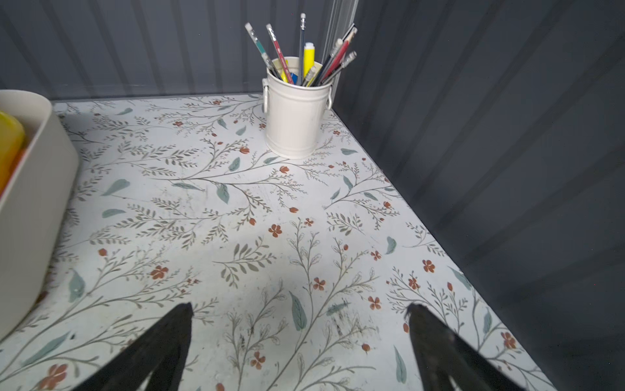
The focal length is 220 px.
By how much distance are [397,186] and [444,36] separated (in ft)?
0.73

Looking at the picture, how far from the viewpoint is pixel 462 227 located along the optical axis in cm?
32.2

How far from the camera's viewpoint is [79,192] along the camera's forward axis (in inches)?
10.55

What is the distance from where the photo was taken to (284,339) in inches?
8.14

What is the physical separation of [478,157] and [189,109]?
0.48 metres

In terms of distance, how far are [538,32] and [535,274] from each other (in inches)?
9.60

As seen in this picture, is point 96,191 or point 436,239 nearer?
point 96,191

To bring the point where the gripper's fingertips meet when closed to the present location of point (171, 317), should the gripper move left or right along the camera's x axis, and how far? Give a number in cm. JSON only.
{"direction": "left", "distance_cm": 5.1}

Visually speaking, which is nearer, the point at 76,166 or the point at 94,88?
the point at 76,166

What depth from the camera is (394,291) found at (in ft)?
0.84

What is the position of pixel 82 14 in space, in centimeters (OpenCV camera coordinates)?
(-33.2, -24.9, 32.9)

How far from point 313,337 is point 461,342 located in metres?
0.17

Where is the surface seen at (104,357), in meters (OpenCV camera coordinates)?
(-0.161, 0.126, 0.178)

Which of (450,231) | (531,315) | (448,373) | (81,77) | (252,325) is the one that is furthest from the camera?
(81,77)

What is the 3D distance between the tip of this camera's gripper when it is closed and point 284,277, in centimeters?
15.5

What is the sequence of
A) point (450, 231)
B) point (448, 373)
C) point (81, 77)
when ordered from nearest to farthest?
point (448, 373), point (450, 231), point (81, 77)

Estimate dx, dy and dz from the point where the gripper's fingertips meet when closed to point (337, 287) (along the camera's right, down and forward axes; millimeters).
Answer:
(38, 50, 152)

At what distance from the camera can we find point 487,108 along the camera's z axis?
0.885ft

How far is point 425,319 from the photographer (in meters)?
0.09

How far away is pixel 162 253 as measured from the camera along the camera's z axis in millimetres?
238

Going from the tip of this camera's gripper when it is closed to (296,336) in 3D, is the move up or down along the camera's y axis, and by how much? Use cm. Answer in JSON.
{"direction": "down", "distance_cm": 7.8}

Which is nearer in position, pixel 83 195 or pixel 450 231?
pixel 83 195

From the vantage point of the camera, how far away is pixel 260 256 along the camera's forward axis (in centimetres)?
25.5

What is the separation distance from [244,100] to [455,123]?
390mm

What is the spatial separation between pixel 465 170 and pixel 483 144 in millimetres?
38

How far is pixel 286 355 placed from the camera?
19.9 centimetres

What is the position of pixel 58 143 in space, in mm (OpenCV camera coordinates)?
(-268, -49, 240)
